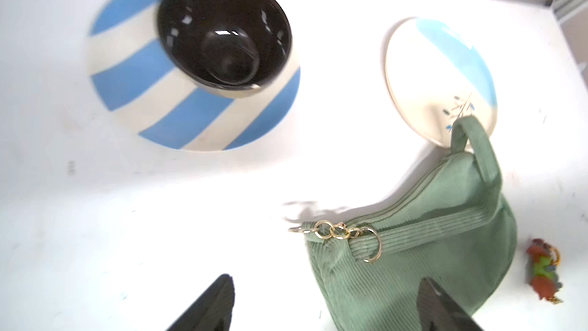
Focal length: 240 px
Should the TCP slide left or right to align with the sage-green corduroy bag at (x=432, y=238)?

right

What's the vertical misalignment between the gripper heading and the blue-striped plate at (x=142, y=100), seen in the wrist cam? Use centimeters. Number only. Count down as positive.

-2.8

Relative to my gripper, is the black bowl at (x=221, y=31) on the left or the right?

left

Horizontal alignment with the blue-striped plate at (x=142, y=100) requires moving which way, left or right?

left

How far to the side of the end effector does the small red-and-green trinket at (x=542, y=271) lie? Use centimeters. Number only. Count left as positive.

-29.2

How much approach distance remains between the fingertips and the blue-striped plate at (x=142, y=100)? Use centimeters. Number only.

15.9

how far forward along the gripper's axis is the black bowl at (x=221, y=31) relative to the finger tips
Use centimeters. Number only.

20.3

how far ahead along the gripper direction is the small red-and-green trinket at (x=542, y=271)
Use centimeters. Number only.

15.4

